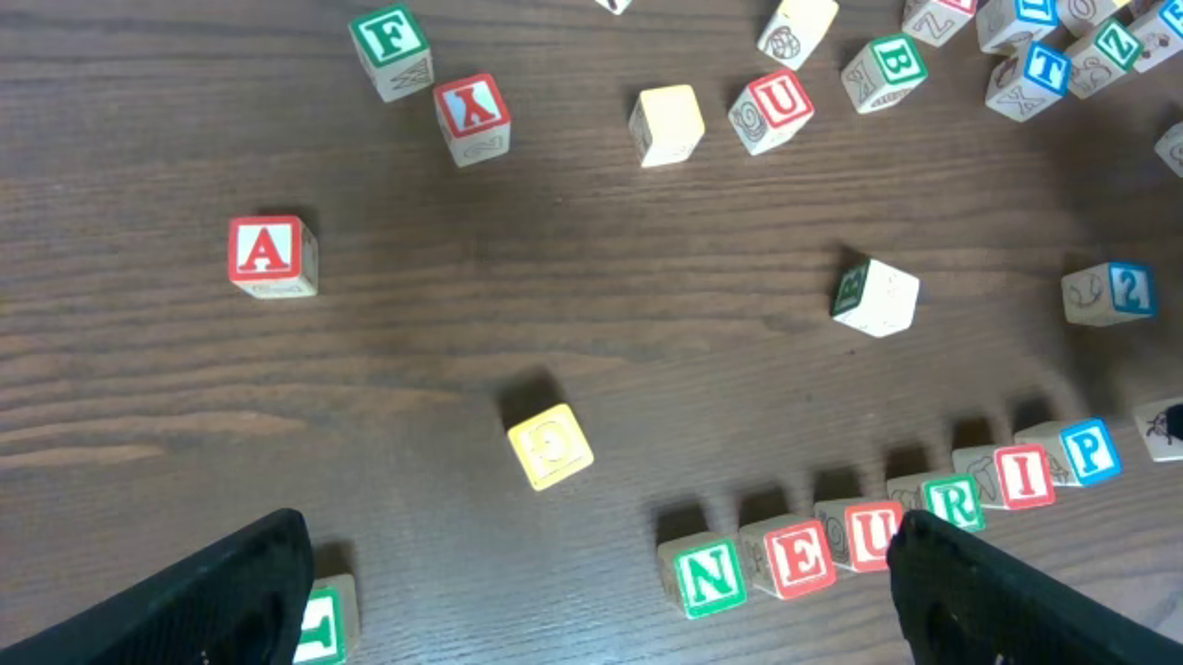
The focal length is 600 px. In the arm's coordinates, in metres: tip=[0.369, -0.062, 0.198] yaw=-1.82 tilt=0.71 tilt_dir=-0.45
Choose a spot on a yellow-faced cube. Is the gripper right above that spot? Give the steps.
Yellow-faced cube: at (551, 449)
Spot straight below the gripper: (517, 500)
Offset right in the picture ≈ 0.013 m
Offset up in the picture ≈ 0.024 m
Picture right, in the arm's axes = (cos(yaw), sin(yaw)) = (cos(-1.82), sin(-1.82)) = (-0.247, -0.969)
Picture up, in the arm's axes = (-sin(yaw), cos(yaw)) = (0.969, -0.247)
Move = offset right × picture right + offset up × picture up = 0.013 × (-0.247, -0.969) + 0.024 × (0.969, -0.247) = (0.020, -0.019) m
Goal = tip + move = (0.369, -0.062) + (0.020, -0.019) = (0.389, -0.081) m
Distance to move = √(0.020² + (-0.019)²) = 0.028 m
Lined up (within 0.02 m)? 0.028 ≥ 0.02, so no
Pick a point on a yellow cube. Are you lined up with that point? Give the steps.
Yellow cube: at (668, 126)
Spot straight below the gripper: (517, 500)
Offset right in the picture ≈ 0.067 m
Offset up in the picture ≈ 0.190 m
Picture right, in the arm's axes = (cos(yaw), sin(yaw)) = (cos(-1.82), sin(-1.82)) = (-0.247, -0.969)
Picture up, in the arm's axes = (-sin(yaw), cos(yaw)) = (0.969, -0.247)
Move = offset right × picture right + offset up × picture up = 0.067 × (-0.247, -0.969) + 0.190 × (0.969, -0.247) = (0.168, -0.112) m
Goal = tip + move = (0.369, -0.062) + (0.168, -0.112) = (0.537, -0.174) m
Distance to move = √(0.168² + (-0.112)²) = 0.202 m
Lined up (within 0.02 m)? 0.202 ≥ 0.02, so no
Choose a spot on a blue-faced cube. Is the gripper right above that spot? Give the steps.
Blue-faced cube: at (1106, 289)
Spot straight below the gripper: (517, 500)
Offset right in the picture ≈ 0.329 m
Offset up in the picture ≈ 0.121 m
Picture right, in the arm's axes = (cos(yaw), sin(yaw)) = (cos(-1.82), sin(-1.82)) = (-0.247, -0.969)
Picture up, in the arm's axes = (-sin(yaw), cos(yaw)) = (0.969, -0.247)
Move = offset right × picture right + offset up × picture up = 0.329 × (-0.247, -0.969) + 0.121 × (0.969, -0.247) = (0.036, -0.349) m
Goal = tip + move = (0.369, -0.062) + (0.036, -0.349) = (0.405, -0.411) m
Distance to move = √(0.036² + (-0.349)²) = 0.351 m
Lined up (within 0.02 m)? 0.351 ≥ 0.02, so no
